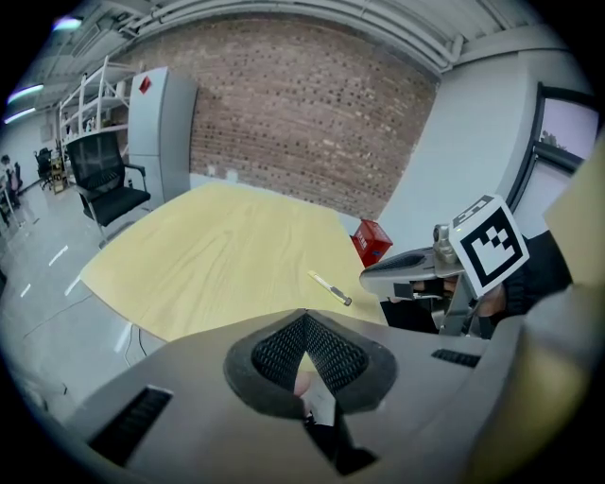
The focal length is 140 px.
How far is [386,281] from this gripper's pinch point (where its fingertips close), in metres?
0.101

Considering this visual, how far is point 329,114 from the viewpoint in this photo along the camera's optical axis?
1.141m

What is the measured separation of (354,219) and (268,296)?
5.962 ft

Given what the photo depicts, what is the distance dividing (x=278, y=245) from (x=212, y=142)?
1776 mm

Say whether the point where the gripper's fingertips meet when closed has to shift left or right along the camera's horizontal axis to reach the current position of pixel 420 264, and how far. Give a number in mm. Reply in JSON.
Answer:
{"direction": "right", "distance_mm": 129}

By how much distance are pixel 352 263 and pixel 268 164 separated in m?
1.519

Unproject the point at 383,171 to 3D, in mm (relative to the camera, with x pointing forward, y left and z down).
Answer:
(1443, -926, -807)

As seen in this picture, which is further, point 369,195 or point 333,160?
point 369,195

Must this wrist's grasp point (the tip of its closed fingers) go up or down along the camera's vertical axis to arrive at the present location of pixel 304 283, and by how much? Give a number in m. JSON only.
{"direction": "down", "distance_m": 0.025}

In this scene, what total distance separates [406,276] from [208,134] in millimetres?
2033

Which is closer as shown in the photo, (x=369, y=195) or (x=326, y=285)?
(x=326, y=285)

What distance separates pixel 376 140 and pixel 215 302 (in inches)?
72.07

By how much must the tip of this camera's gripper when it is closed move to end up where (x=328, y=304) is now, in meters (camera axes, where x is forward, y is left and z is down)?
(0.121, -0.035, 0.057)

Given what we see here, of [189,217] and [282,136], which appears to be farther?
[282,136]

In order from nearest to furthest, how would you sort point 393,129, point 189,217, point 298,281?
point 298,281 → point 189,217 → point 393,129

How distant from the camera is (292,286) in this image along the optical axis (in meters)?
0.242

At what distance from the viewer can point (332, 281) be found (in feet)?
0.911

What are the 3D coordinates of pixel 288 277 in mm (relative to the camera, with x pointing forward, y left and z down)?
(256, 27, 68)

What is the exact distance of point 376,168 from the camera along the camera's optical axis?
1.432 metres

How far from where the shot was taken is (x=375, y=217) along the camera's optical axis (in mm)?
1798

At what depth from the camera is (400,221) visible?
1.397 meters

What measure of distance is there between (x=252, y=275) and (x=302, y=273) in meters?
0.095

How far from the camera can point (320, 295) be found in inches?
9.58

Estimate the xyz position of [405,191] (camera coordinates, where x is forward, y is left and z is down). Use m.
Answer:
(1.384, -1.156, -0.564)

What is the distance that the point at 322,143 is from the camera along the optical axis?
131.5 cm

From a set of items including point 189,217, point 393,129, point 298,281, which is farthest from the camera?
point 393,129

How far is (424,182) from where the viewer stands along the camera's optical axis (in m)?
1.107
